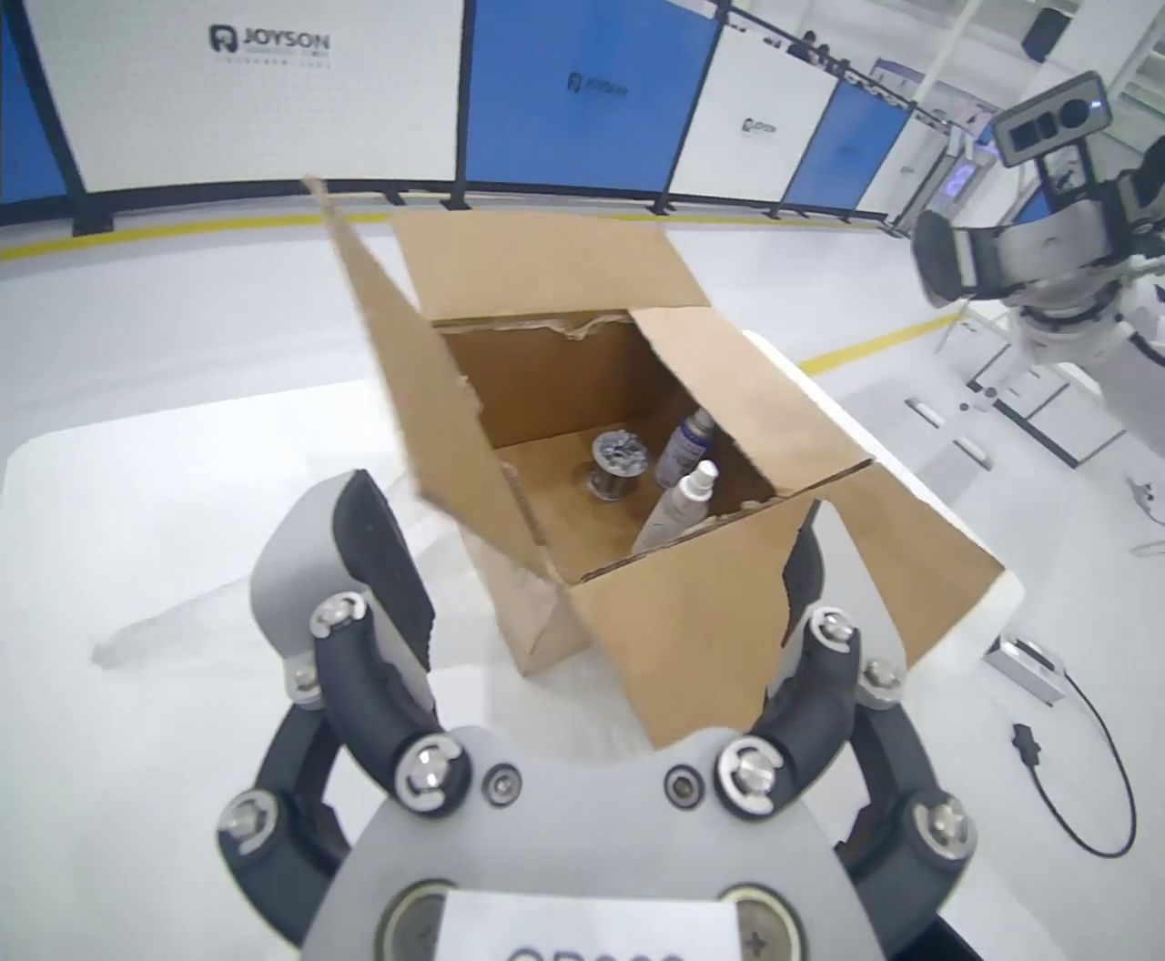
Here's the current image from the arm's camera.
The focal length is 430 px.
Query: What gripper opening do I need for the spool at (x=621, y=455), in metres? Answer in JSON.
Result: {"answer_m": 0.052}
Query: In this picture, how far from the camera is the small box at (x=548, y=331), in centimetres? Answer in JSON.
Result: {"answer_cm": 38.5}
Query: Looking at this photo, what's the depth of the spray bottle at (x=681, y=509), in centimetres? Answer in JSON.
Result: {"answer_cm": 34.4}
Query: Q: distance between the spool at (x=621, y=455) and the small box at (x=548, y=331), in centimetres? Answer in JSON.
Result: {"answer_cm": 13.6}
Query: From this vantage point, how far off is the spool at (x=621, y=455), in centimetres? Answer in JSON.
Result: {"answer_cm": 43.3}
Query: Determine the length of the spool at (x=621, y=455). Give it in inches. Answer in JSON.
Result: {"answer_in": 2.9}
